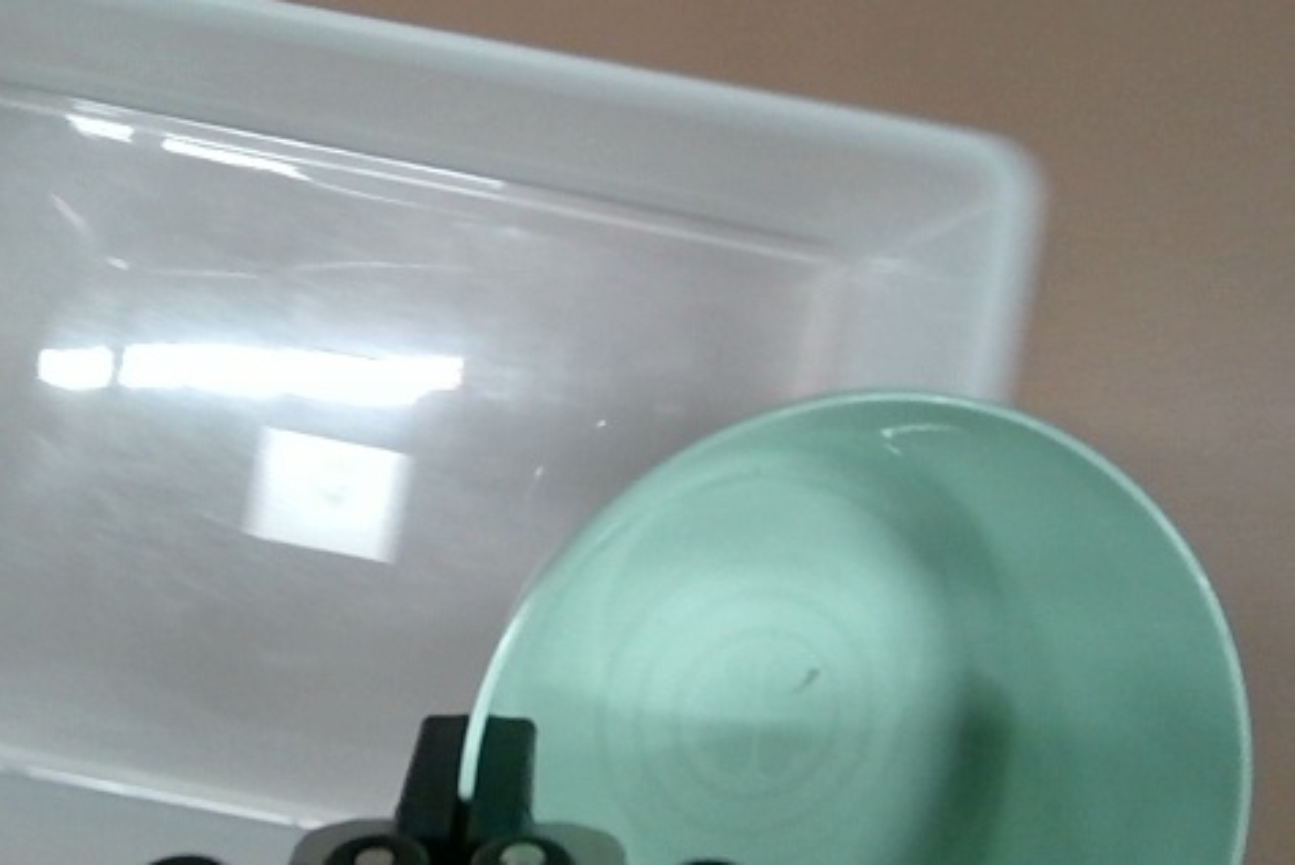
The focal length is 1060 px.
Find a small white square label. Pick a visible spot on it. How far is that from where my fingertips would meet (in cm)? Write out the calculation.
Where the fingertips would meet: pixel (473, 820), depth ≈ 16.4 cm
Small white square label: pixel (333, 495), depth ≈ 34.1 cm
Ahead = object depth - fingertip depth = 34.1 - 16.4 = 17.7 cm
Right of the fingertips ≈ -5.6 cm
Down from the fingertips ≈ -3.8 cm
Total distance = √(ahead² + right² + down²) = √(17.7² + (-5.6)² + (-3.8)²) = 18.9 cm
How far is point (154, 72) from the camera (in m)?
0.310
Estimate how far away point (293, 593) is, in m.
0.341
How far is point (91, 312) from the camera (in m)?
0.340
